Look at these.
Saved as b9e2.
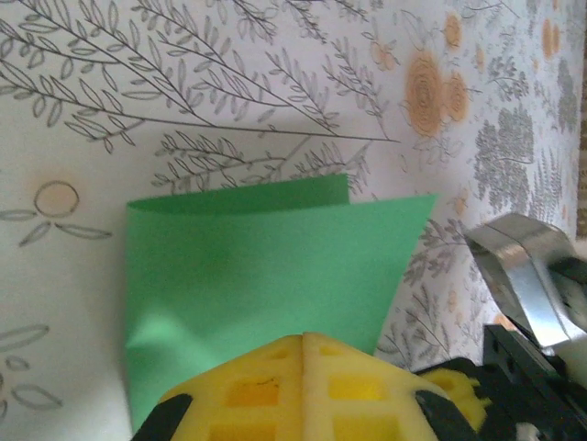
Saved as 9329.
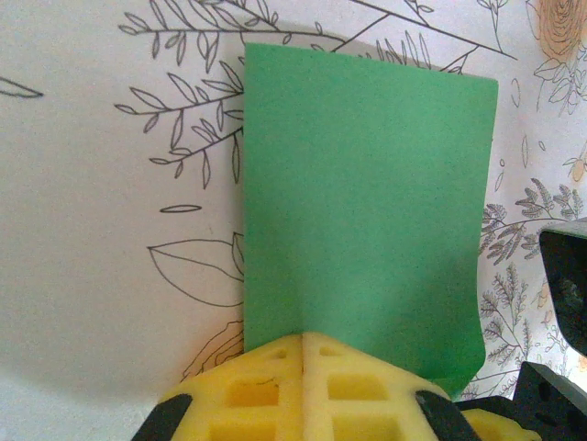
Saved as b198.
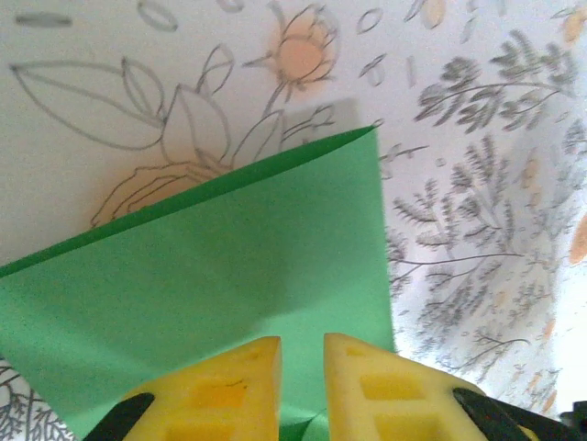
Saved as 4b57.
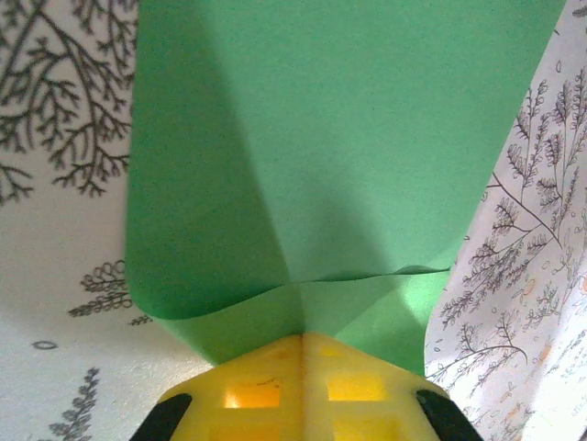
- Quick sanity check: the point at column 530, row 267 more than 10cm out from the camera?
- yes
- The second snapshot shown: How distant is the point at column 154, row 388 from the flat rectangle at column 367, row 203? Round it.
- 7cm
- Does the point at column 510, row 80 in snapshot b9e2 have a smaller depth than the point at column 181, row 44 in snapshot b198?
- no
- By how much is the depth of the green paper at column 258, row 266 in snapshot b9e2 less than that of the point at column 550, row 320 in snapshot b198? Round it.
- 13cm
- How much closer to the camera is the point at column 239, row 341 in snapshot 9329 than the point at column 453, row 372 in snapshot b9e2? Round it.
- 7cm
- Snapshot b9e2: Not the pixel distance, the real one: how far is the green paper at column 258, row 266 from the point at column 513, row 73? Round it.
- 30cm
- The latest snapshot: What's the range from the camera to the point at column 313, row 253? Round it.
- 8cm
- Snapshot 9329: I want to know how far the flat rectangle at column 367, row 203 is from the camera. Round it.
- 9cm
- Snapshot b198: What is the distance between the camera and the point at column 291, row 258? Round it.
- 10cm
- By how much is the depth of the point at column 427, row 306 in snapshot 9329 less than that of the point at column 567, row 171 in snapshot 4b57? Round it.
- 3cm
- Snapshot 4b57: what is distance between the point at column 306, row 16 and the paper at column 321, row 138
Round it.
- 2cm
